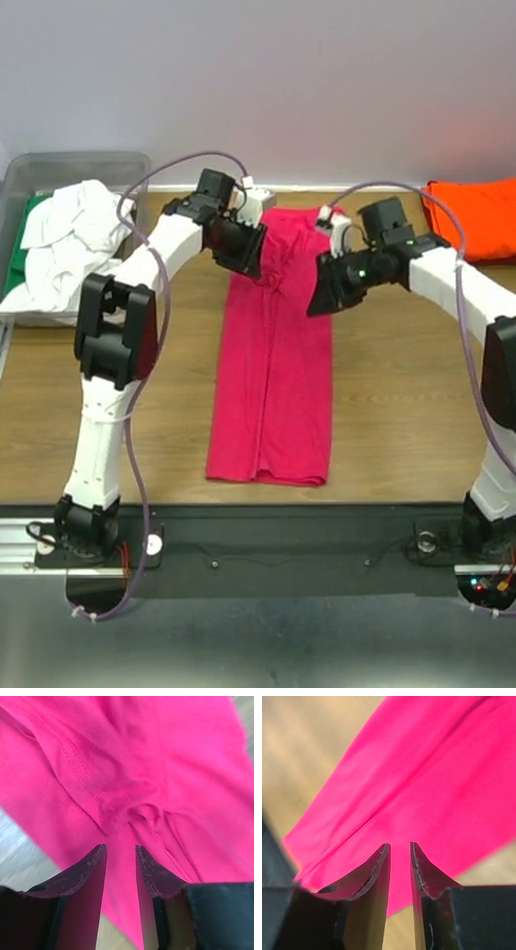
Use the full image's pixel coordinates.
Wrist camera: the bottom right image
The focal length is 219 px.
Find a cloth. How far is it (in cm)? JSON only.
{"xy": [478, 768], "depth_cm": 21.0}
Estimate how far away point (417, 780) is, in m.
0.242
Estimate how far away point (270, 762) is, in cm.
39.9
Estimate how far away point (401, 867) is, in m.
0.270
